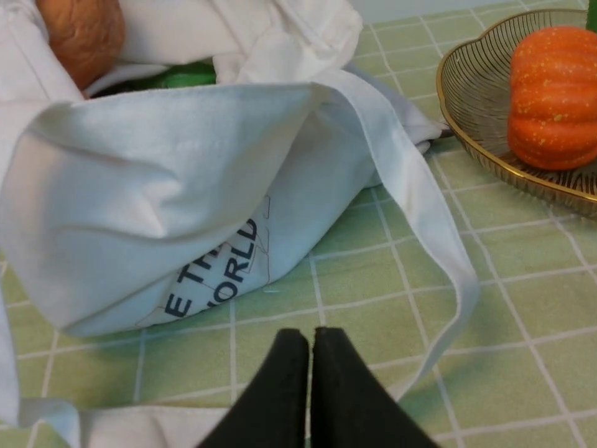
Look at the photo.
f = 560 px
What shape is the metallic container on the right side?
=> It is a round, shallow bowl with curved sides.
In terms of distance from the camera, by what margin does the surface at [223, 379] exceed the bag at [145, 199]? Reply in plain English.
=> 4.5 cm behind.
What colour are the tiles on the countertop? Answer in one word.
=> Green
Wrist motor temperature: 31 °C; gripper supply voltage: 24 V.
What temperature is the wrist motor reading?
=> The wrist motor is reading 31 °C.
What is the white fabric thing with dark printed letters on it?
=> A cloth tote bag
